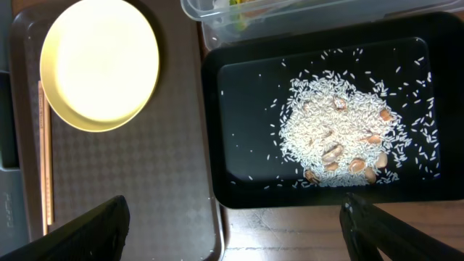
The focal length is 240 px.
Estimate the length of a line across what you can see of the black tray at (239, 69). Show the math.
True size ~ 19.1 cm
Opposite edges: (331, 30), (338, 203)
Apparent size = sqrt((338 - 331)**2 + (203 - 30)**2) = 173 px
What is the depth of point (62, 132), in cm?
35.3
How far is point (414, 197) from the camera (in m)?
0.24
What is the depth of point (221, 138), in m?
0.31
